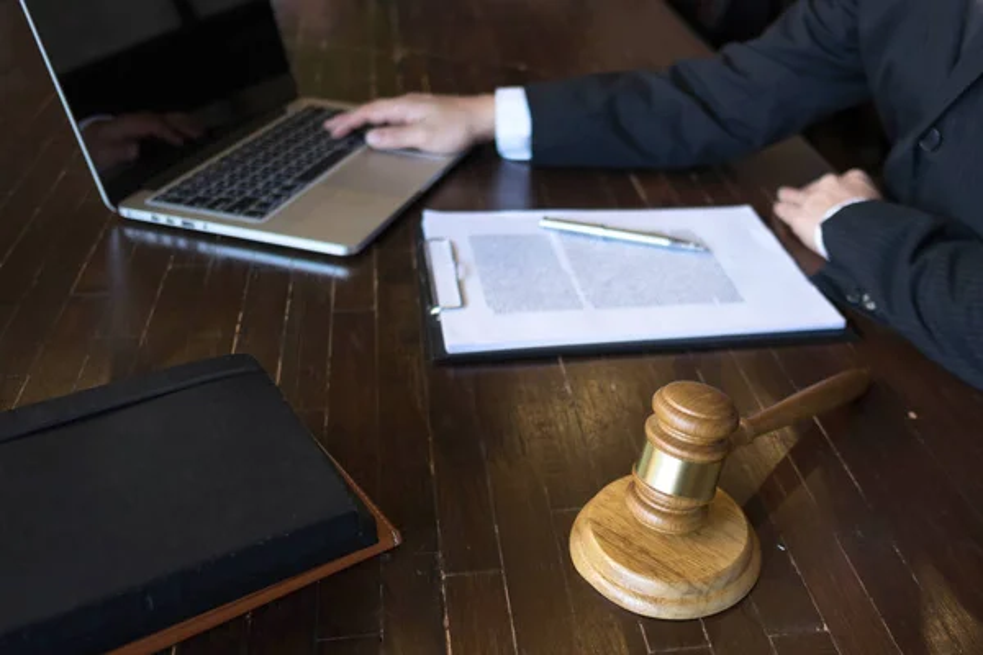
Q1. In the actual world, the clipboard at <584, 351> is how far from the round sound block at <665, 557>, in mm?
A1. Approximately 195 mm

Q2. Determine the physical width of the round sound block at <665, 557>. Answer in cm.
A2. Approximately 10.8 cm

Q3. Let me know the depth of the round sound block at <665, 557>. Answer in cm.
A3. Approximately 79.8 cm

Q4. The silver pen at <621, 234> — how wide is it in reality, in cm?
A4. Approximately 0.9 cm

